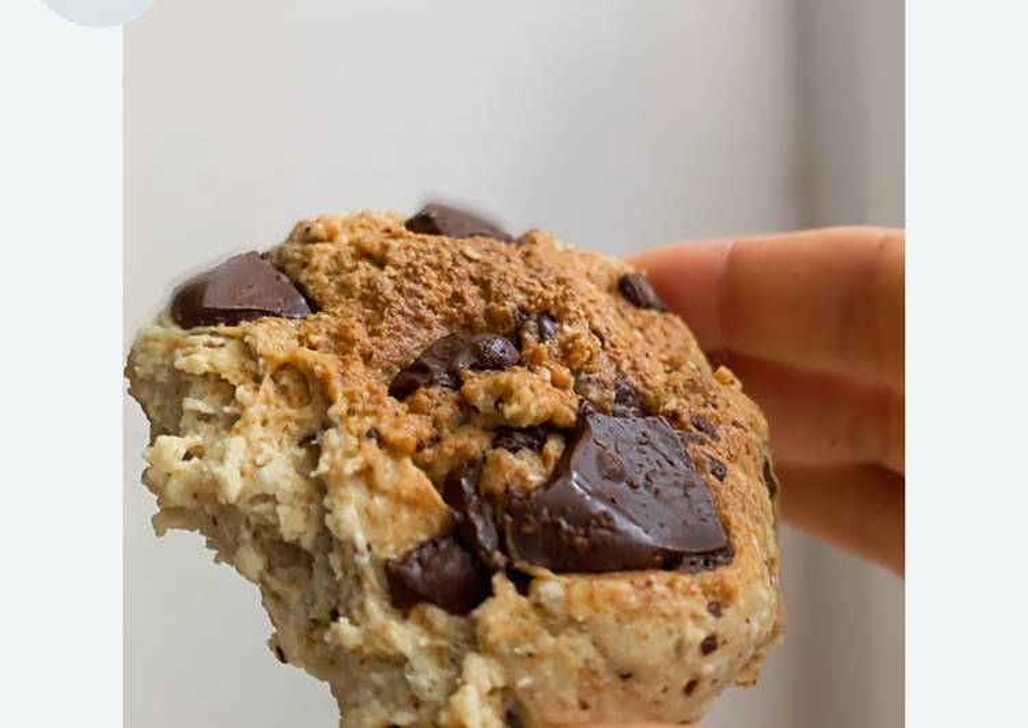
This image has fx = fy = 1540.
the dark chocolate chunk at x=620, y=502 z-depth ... 5.6 inches
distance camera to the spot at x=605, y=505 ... 5.6 inches
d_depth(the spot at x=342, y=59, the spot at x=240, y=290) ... 2.0 inches
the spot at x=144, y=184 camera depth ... 7.5 inches
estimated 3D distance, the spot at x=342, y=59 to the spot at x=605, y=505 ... 3.5 inches
